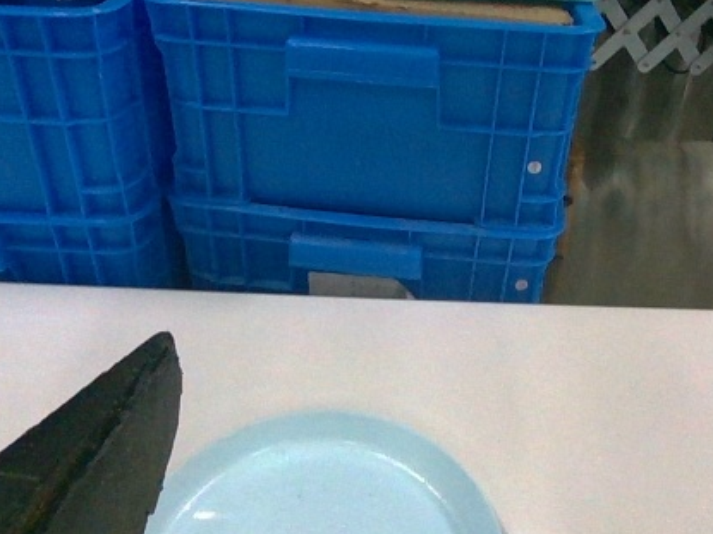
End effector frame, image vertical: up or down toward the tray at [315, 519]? To face the tray at [315, 519] head-on, the arm should shift in its camera frame down.
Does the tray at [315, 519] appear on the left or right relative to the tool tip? To center on the tray at [315, 519], the arm must translate left.
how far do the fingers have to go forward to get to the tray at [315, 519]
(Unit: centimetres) The approach depth from the fingertips to the tray at [315, 519] is about 15 cm.
